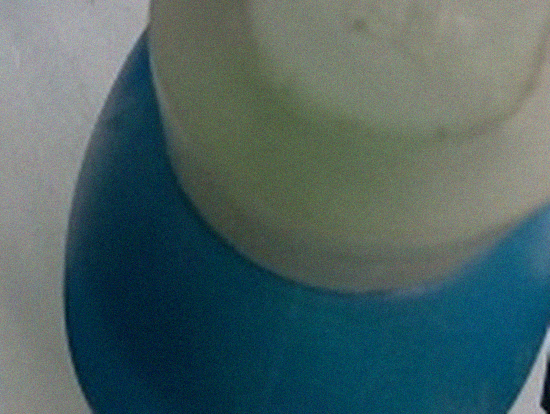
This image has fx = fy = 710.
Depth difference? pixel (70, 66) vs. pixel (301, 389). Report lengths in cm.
18.2
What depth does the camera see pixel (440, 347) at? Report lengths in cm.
8.7
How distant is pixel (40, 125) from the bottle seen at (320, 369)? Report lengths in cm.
20.1
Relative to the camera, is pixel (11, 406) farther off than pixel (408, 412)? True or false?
True.
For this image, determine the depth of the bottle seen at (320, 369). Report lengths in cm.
8.1
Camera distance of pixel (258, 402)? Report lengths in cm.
8.8
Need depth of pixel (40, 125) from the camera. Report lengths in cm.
25.4
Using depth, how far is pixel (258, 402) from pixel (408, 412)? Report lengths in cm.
2.3
